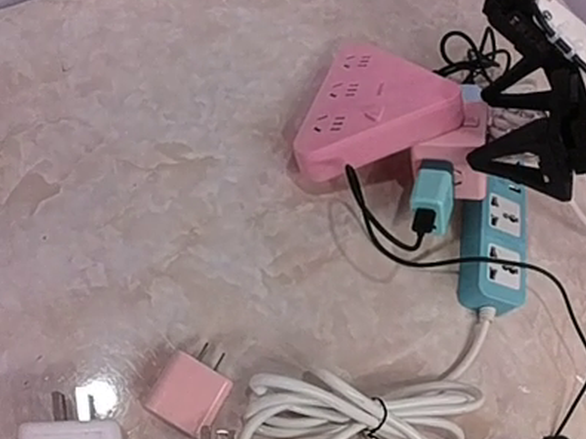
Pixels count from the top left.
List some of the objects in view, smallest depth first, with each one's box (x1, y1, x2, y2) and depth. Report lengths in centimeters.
1. pink power adapter: [144, 344, 233, 439]; 29.1 cm
2. pink charger block: [411, 101, 490, 200]; 38.9 cm
3. pink charger block: [294, 44, 464, 182]; 39.1 cm
4. blue power strip: [458, 176, 528, 316]; 42.9 cm
5. black cable: [435, 27, 512, 83]; 52.5 cm

